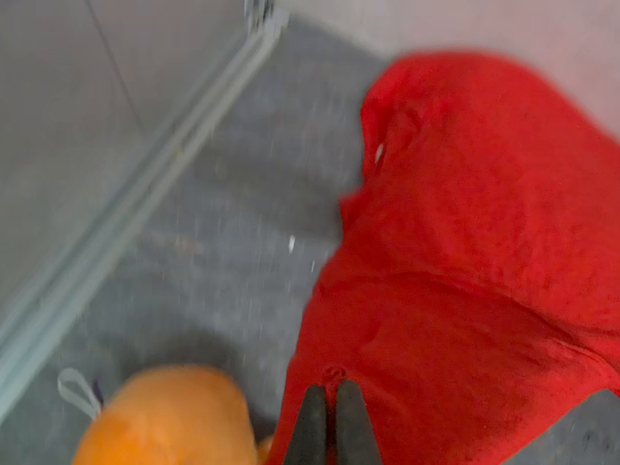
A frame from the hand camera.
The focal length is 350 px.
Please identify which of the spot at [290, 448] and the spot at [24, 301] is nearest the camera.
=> spot at [290, 448]
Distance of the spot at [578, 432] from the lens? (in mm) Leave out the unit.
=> 358
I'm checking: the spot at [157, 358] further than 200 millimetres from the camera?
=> yes
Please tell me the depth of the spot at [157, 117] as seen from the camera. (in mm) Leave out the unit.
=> 463
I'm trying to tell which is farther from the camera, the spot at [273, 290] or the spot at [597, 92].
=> spot at [597, 92]
